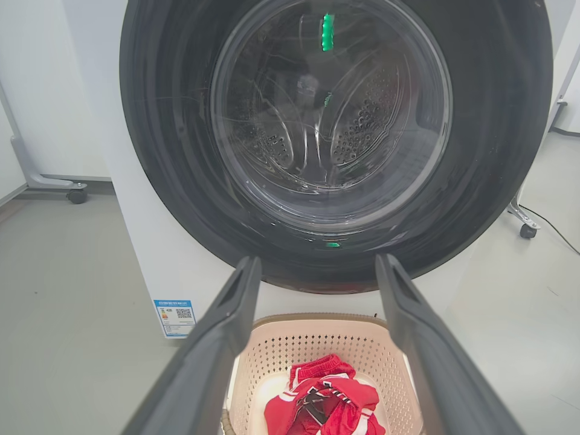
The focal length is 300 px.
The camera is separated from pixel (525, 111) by 11.3 inches.
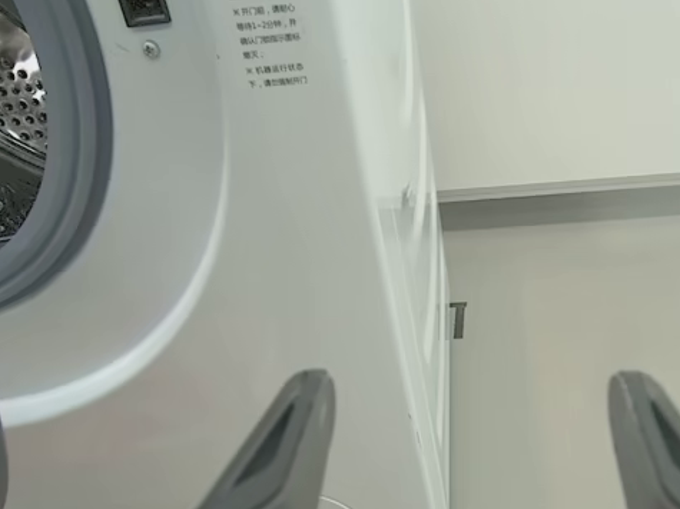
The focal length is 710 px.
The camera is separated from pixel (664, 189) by 45.0 inches.
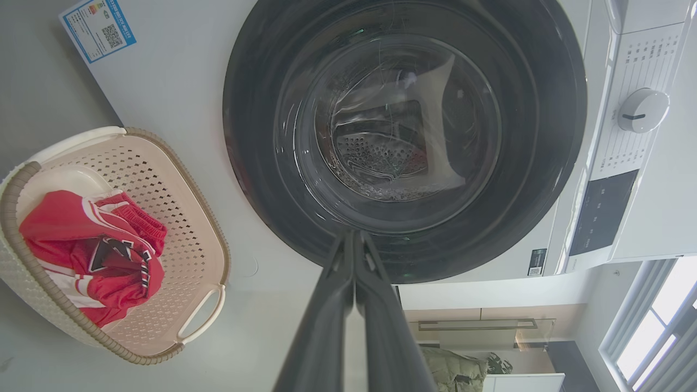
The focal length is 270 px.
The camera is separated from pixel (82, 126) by 14.4 inches.
